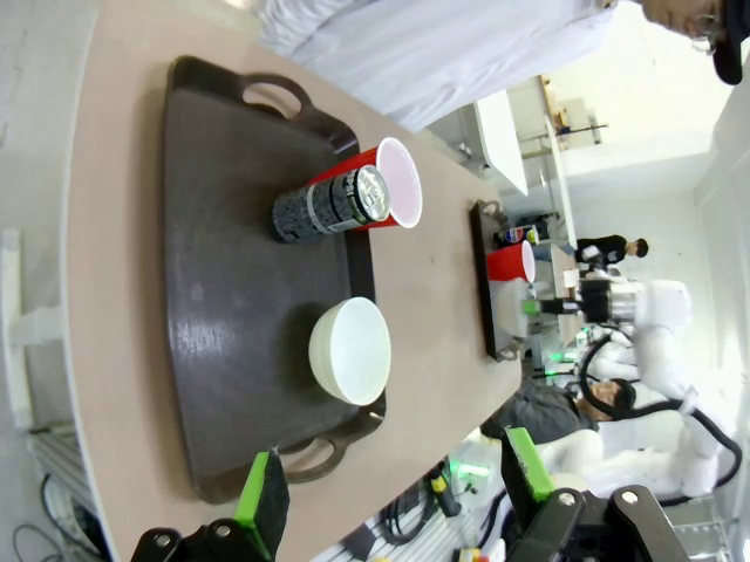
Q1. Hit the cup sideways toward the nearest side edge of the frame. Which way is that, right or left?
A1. right

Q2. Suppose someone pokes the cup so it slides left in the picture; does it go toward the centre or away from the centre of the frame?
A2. toward the centre

